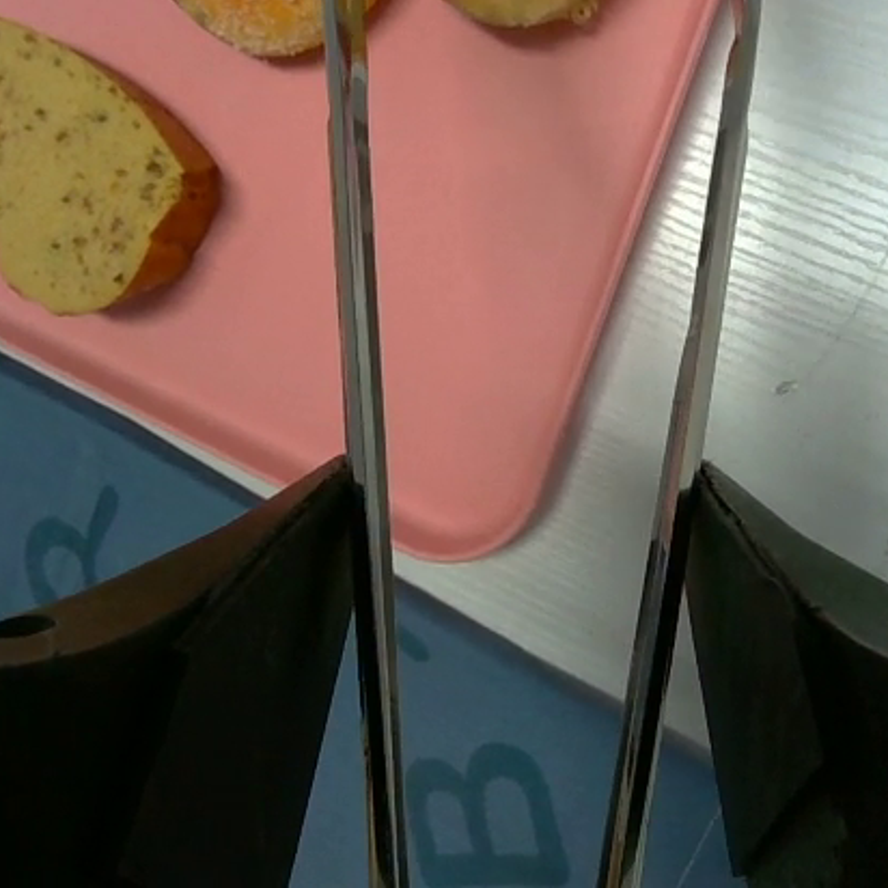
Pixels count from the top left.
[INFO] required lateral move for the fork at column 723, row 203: right
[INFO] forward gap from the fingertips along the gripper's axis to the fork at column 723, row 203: 4 inches
